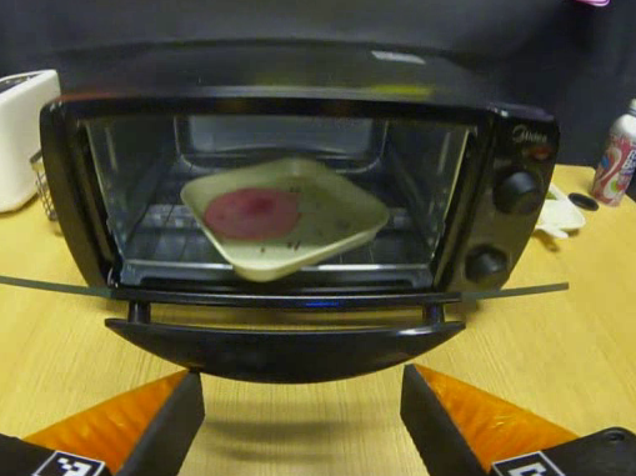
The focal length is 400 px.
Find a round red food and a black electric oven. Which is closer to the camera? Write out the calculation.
Round red food: at (251, 213), depth: about 30.3 cm
Black electric oven: at (341, 113), depth: about 20.0 cm
Compare the depths: 20.0 < 30.3
Answer: black electric oven
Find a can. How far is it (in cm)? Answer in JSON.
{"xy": [624, 144], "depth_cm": 41.6}
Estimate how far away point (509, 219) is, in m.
0.238
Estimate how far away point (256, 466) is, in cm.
18.5
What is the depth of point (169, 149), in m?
0.387
